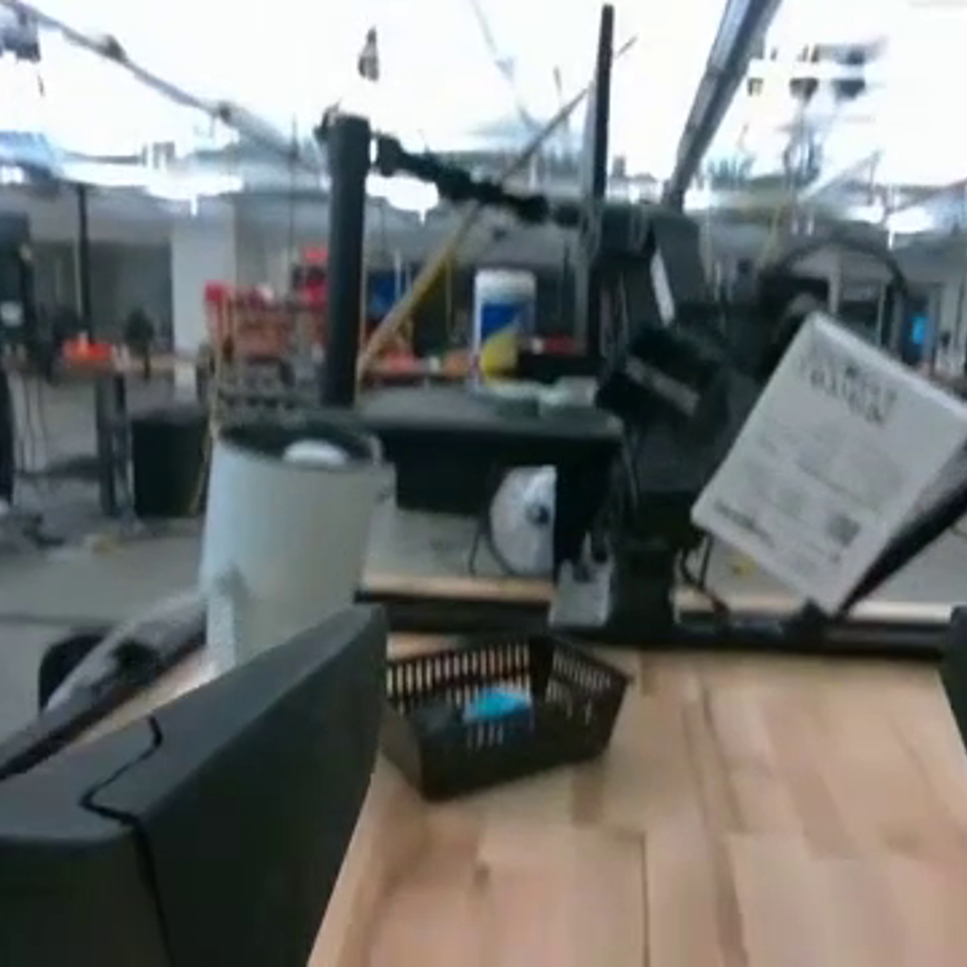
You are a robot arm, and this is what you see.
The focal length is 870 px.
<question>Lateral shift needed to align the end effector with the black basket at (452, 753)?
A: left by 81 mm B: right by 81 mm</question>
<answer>A</answer>
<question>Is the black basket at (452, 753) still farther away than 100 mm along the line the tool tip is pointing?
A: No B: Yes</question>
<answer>B</answer>
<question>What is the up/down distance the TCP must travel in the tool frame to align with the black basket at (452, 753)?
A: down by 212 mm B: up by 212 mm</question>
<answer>A</answer>
